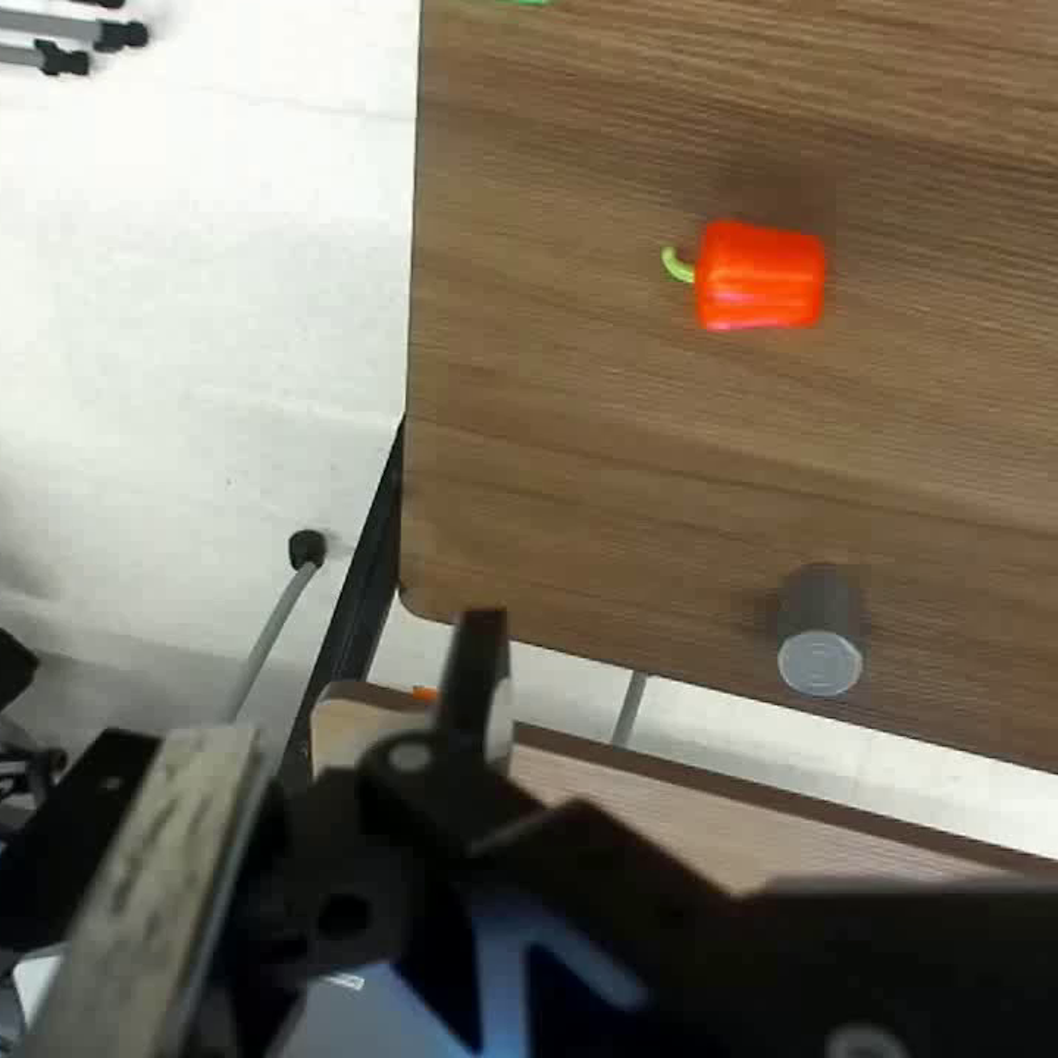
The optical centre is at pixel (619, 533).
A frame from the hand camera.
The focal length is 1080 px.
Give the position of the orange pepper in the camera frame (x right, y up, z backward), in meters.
[0.064, 0.113, -0.471]
